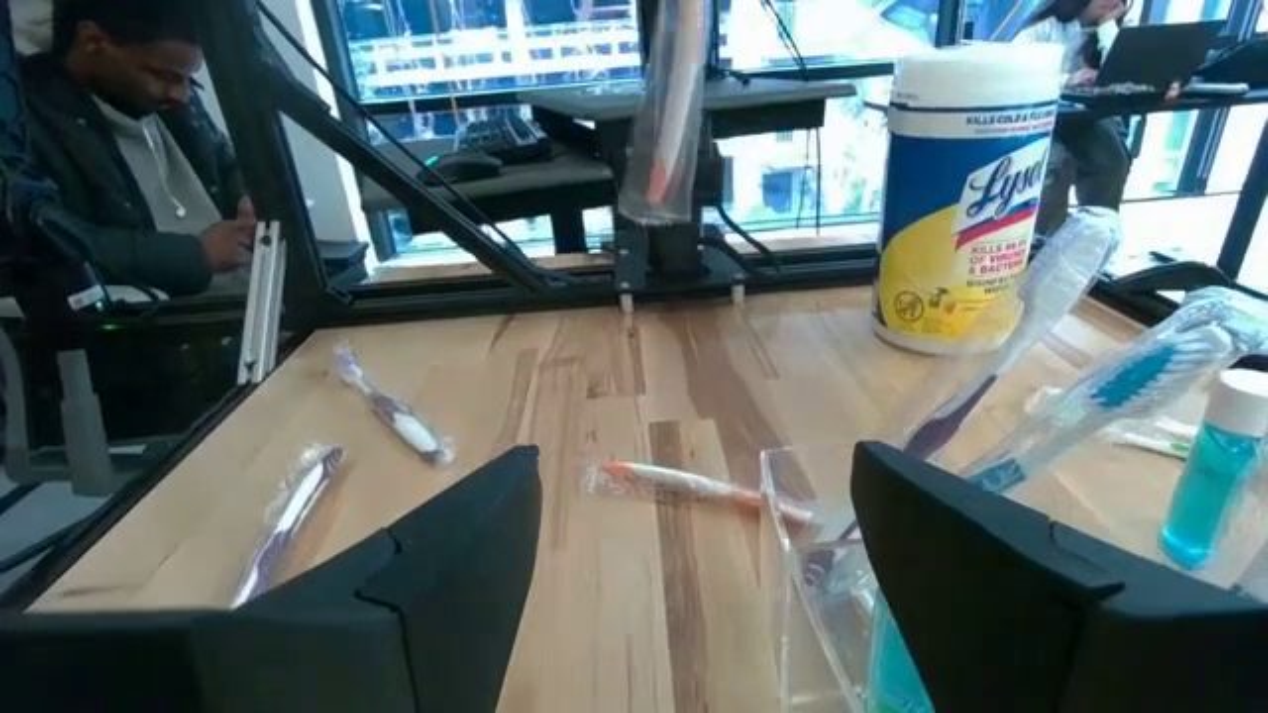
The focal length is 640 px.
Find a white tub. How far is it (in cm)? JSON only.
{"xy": [967, 195], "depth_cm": 43.4}
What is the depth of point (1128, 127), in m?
2.722
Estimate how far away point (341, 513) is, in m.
0.369
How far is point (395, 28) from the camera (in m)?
3.254
